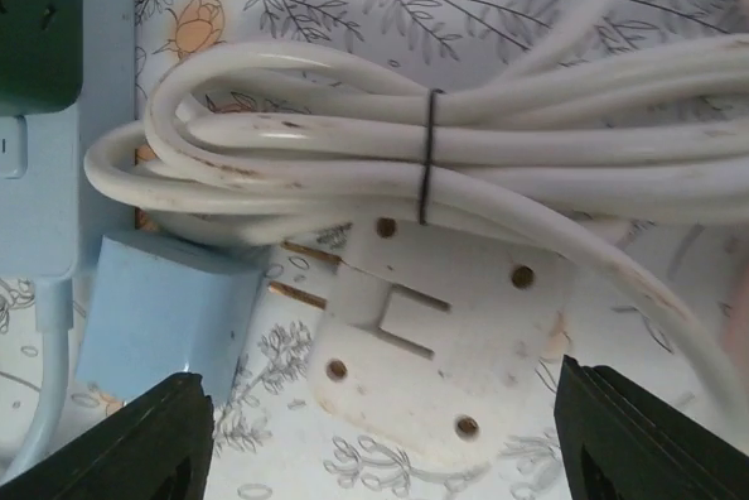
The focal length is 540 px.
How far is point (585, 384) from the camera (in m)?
0.09
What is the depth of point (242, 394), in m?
0.17
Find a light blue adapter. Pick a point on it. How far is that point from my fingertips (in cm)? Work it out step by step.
Where the fingertips would meet: at (395, 402), depth: about 9.5 cm
Light blue adapter: at (169, 320), depth: about 14.3 cm
Forward = object depth - fingertip depth = 14.3 - 9.5 = 4.8 cm
Right of the fingertips: about -5.9 cm
Down from the fingertips: about -0.5 cm
Distance = sqrt(forward^2 + right^2 + down^2) = sqrt(4.8^2 + (-5.9)^2 + (-0.5)^2) = 7.6 cm
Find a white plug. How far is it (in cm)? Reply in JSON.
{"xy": [440, 344], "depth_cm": 13.6}
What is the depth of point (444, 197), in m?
0.11
